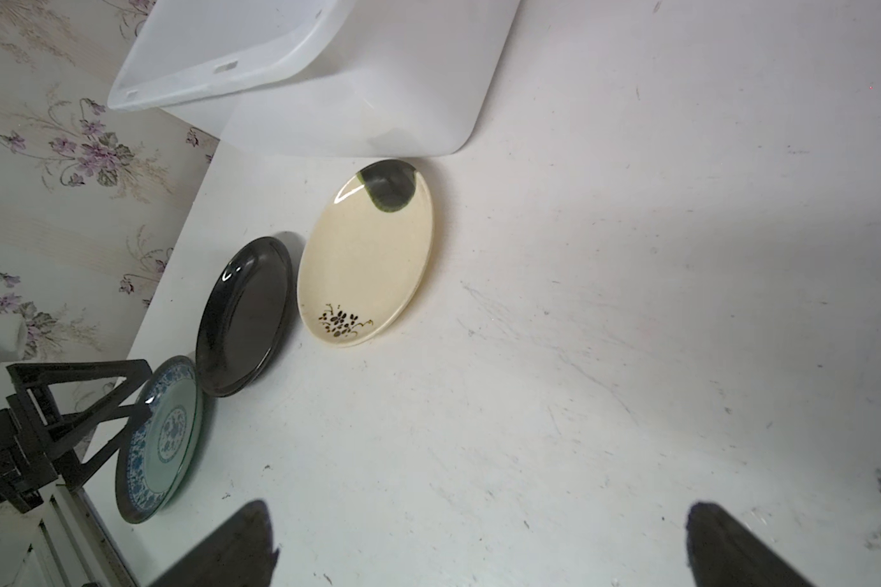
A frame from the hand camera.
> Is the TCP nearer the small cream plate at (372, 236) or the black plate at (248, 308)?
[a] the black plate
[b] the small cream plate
[b]
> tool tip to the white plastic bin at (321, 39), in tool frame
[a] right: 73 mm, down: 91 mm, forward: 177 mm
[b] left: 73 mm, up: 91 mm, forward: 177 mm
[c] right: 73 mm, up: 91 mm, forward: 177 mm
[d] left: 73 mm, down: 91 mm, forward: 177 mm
[b]
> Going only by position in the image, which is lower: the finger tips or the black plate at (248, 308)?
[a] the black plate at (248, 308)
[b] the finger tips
[b]
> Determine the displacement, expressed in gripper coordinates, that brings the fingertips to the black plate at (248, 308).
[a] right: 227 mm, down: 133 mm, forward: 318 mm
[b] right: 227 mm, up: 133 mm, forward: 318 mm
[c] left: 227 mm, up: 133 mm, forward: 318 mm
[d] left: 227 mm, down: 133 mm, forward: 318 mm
[d]
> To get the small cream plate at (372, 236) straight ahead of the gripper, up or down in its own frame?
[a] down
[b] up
[a]
